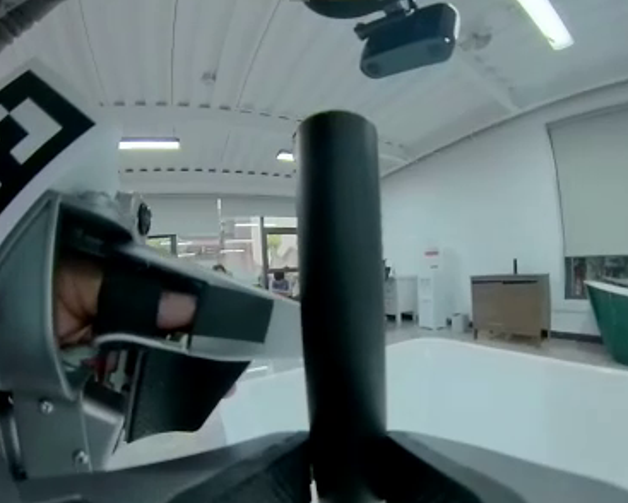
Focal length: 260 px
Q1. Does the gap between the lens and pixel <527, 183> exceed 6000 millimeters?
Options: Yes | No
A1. No

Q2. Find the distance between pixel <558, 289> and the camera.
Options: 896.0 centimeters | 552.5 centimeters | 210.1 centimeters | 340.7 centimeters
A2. 210.1 centimeters

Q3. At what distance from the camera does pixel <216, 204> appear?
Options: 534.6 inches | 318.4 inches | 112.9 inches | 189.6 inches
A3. 189.6 inches

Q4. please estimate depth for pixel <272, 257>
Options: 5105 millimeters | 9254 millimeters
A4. 5105 millimeters

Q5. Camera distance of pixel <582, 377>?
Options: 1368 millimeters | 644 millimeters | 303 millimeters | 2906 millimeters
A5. 303 millimeters

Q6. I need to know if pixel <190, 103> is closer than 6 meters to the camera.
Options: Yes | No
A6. Yes

